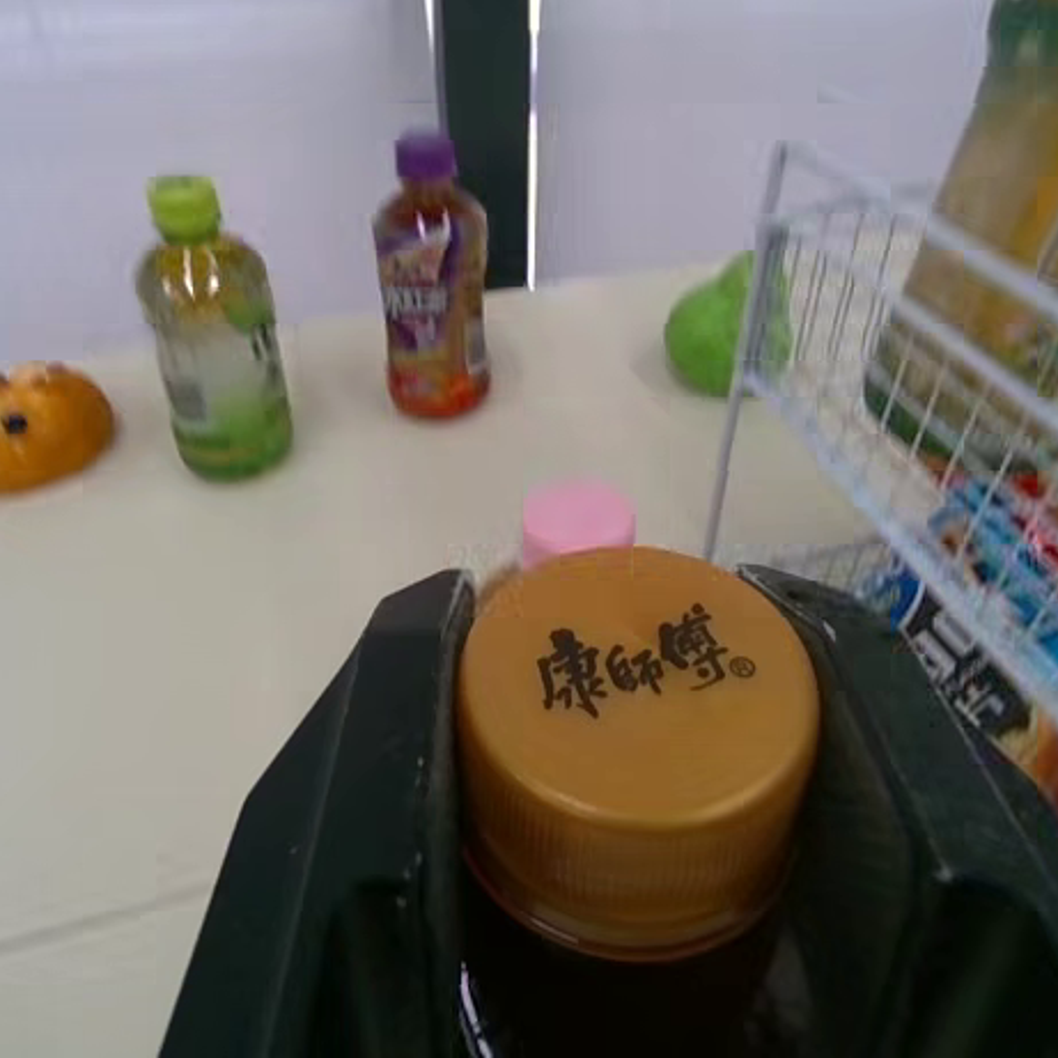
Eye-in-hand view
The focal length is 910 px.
If the purple-capped bottle located at (428,278) tows the gold-brown cap located at (636,726) behind it, which way is the pair heading in the image, right or left? Format: JSON
=> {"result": "left"}
Suppose a gap were cut just big enough for the purple-capped bottle located at (428,278) to drop through. Could the gold-brown cap located at (636,726) be dropped through it? Format: JSON
=> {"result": "yes"}
With x set to the purple-capped bottle located at (428,278)'s center column, would img[:, :x] contain the gold-brown cap located at (636,726)'s center? Format: JSON
=> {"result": "no"}
Could a hand that only just wraps around the purple-capped bottle located at (428,278) manage to wrap around the gold-brown cap located at (636,726)? Format: JSON
=> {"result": "yes"}
